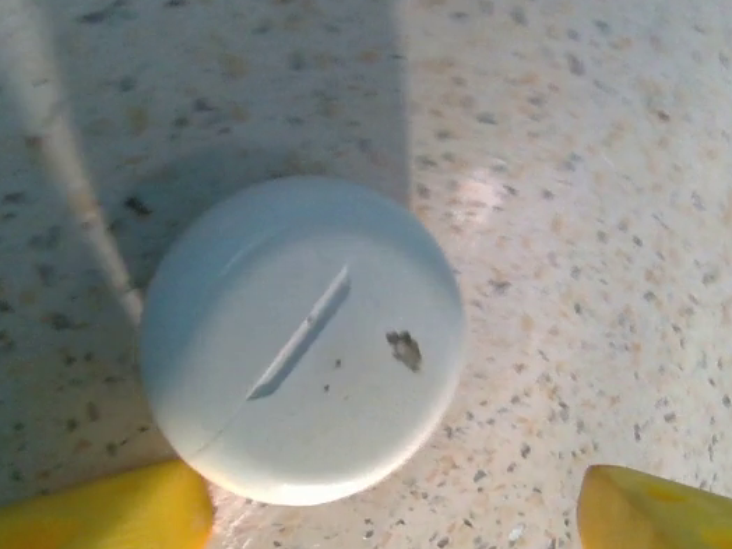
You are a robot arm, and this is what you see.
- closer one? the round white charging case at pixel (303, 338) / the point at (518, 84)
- The round white charging case at pixel (303, 338)
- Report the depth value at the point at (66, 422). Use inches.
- 3.2 in
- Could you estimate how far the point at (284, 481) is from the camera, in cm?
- 7.7 cm
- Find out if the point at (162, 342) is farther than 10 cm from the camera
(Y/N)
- N
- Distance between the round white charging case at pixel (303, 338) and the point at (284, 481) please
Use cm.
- 2.1 cm
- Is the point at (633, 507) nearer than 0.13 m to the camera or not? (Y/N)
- Y
